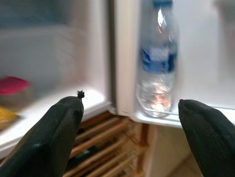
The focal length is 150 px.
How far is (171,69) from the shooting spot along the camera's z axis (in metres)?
0.29

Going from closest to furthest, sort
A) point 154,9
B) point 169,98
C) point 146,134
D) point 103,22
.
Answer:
point 154,9 < point 169,98 < point 103,22 < point 146,134

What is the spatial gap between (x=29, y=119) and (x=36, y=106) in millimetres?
52

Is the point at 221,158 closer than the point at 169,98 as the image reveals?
Yes

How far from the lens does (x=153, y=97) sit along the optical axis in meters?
0.33

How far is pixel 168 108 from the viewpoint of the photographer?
13.11 inches

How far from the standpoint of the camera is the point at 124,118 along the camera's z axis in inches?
17.99

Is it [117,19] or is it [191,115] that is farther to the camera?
[117,19]

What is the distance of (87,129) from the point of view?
0.43 m

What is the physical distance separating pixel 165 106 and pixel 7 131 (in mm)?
376

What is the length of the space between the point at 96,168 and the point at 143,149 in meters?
0.21

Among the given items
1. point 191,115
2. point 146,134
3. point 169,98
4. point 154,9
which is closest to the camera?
point 191,115

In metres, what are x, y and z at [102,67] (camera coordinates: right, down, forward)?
(-0.051, -0.070, 0.494)

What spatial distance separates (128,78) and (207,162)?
0.33 m

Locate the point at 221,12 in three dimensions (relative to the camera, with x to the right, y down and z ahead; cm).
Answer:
(19.4, -14.4, 28.0)

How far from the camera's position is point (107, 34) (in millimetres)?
413

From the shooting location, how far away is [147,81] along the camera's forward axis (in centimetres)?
30.9

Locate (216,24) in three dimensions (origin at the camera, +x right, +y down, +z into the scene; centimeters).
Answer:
(19.3, -12.6, 29.1)

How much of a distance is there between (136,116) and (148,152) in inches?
13.68

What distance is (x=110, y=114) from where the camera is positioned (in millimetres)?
484

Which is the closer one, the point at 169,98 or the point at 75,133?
the point at 75,133

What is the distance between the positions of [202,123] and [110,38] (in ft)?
1.23

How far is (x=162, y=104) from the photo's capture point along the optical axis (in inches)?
13.06
